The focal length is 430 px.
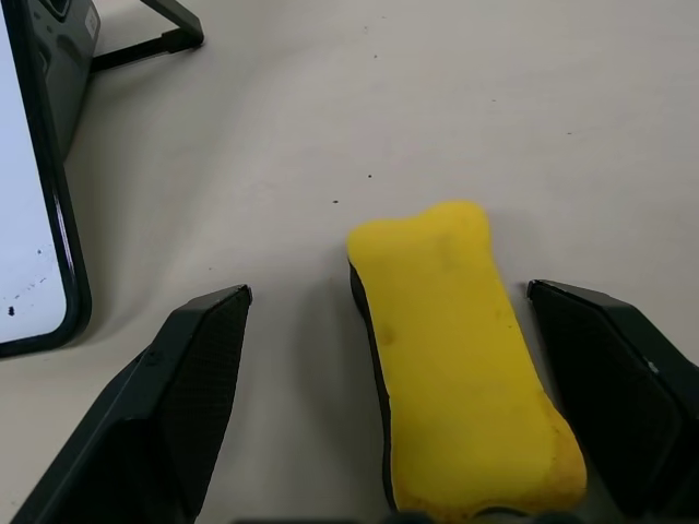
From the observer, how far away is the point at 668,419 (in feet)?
0.196

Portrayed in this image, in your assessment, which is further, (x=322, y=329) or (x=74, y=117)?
(x=74, y=117)

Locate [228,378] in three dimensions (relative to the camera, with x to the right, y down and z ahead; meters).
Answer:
(-0.023, 0.023, 0.085)

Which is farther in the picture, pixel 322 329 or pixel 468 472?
pixel 322 329

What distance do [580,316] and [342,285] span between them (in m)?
0.057

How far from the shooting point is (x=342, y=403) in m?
0.098

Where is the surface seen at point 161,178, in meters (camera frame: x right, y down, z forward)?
(-0.064, -0.029, 0.150)

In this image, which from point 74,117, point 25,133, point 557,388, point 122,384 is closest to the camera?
point 122,384

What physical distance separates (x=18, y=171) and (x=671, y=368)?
151mm

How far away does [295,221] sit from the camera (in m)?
0.128

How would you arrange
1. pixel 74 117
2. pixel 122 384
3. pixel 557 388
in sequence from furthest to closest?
pixel 74 117 → pixel 557 388 → pixel 122 384

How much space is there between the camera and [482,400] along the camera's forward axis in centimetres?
8.0

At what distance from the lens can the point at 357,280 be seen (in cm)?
10.1

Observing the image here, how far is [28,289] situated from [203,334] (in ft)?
0.223

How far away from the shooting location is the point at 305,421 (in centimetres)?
9.7

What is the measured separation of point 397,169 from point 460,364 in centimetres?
6.8

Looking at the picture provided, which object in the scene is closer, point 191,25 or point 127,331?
point 127,331

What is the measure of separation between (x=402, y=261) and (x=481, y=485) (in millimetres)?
47

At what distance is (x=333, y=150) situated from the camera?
0.142m

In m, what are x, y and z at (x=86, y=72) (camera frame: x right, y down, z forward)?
(-0.119, -0.087, 0.197)

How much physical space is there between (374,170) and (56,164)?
3.51 inches

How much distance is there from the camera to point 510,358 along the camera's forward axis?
0.084m

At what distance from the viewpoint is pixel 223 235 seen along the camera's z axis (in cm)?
13.0
